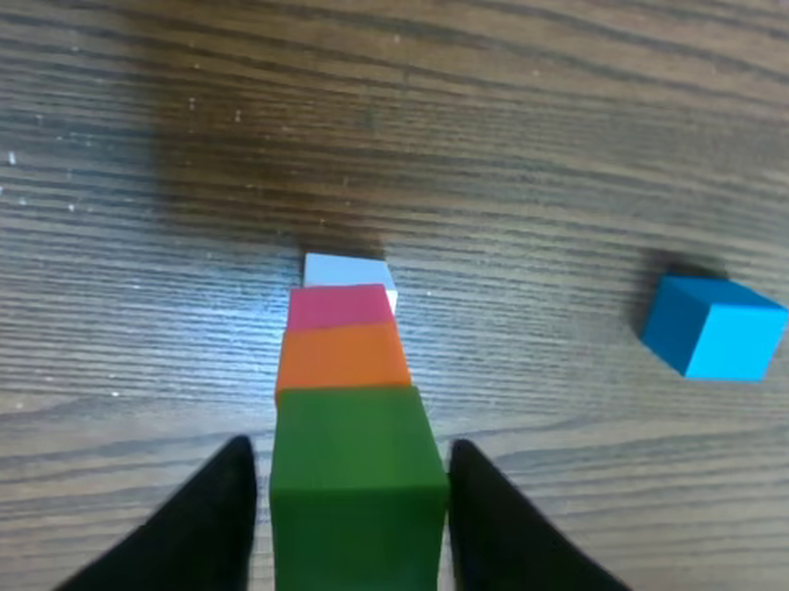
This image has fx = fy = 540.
**Judging by the image, which way, down or up, should the blue cube at pixel x=715, y=325 go to reach the green cube at pixel x=359, y=481? Return JSON.**
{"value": "down"}

**Please state whether the green cube at pixel x=359, y=481 is down or up from the orange cube at pixel x=347, y=355 in the image frame. Return JSON.**
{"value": "down"}

**Would moving right or moving left take the gripper toward the blue cube at pixel x=715, y=325? Return JSON.**
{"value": "right"}

